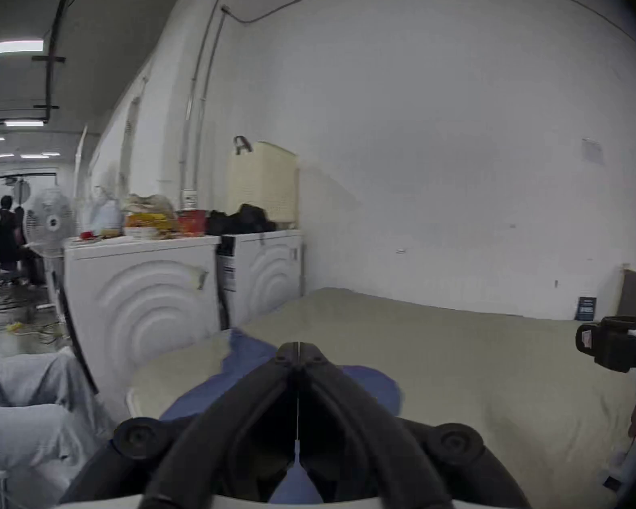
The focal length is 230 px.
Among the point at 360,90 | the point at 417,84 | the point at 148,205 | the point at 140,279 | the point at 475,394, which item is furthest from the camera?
the point at 360,90

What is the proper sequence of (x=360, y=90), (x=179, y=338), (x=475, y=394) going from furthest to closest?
(x=360, y=90)
(x=179, y=338)
(x=475, y=394)

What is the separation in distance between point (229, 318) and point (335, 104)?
4.785 ft

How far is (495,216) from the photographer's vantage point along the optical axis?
0.98 m

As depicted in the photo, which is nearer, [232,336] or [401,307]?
[232,336]

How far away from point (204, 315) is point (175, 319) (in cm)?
13.0

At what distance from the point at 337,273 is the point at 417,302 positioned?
1.750 feet

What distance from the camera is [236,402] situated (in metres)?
0.06

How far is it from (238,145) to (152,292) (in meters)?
0.96

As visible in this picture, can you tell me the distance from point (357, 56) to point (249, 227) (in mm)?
1411

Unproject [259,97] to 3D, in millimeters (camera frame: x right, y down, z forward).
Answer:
(-485, -1354, 1613)

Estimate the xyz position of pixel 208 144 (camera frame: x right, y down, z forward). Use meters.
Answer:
(-0.901, -0.920, 1.615)

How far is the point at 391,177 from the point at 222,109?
1.59m

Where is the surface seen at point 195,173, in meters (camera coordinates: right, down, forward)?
(-0.961, -0.645, 1.561)

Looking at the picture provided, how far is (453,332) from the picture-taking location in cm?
80.2

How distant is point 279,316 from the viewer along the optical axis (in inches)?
36.79

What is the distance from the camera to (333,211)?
1437mm

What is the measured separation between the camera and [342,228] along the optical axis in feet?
4.66

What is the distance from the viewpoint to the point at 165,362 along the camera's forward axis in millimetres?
516

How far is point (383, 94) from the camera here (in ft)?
3.82

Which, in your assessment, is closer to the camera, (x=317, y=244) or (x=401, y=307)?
(x=401, y=307)

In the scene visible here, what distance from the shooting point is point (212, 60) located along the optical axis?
1.42 meters

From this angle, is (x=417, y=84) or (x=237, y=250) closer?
(x=237, y=250)
